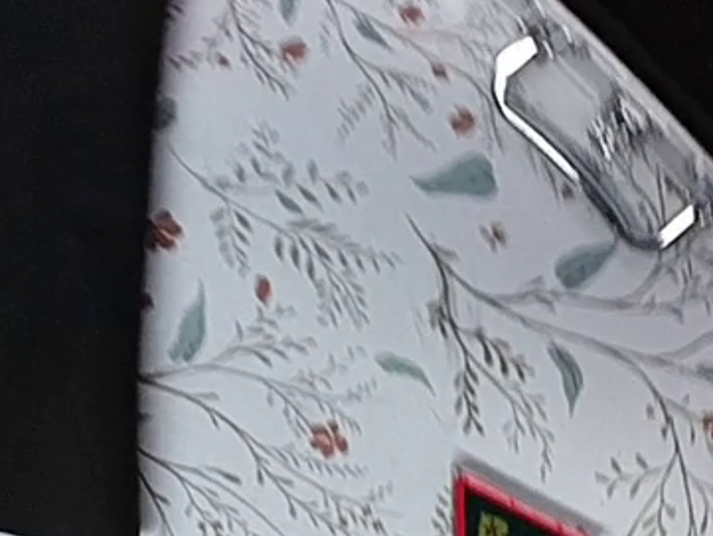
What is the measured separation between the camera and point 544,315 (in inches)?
10.07

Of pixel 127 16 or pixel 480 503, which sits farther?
pixel 127 16

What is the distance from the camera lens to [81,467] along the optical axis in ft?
0.765

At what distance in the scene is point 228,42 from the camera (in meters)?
0.276

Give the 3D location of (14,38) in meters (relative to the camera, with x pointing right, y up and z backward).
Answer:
(-0.156, 0.106, -0.270)

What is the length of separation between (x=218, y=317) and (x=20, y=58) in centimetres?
15.0

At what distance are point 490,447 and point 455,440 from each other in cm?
1.4

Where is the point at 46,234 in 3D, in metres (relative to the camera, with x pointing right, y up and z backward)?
(-0.125, 0.015, -0.253)

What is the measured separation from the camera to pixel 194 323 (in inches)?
10.04

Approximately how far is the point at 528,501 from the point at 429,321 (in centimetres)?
8.0

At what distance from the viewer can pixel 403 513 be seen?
0.795 feet

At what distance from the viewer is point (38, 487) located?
0.766 feet

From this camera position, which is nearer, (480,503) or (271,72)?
(480,503)

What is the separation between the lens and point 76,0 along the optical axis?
268 mm

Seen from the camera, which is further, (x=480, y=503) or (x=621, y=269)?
(x=621, y=269)

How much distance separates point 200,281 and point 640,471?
191 millimetres

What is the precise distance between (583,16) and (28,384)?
0.260 metres

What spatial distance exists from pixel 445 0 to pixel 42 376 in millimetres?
229

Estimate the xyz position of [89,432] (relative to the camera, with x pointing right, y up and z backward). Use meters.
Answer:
(-0.102, -0.060, -0.236)

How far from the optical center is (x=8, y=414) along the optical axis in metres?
0.241

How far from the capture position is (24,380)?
243mm
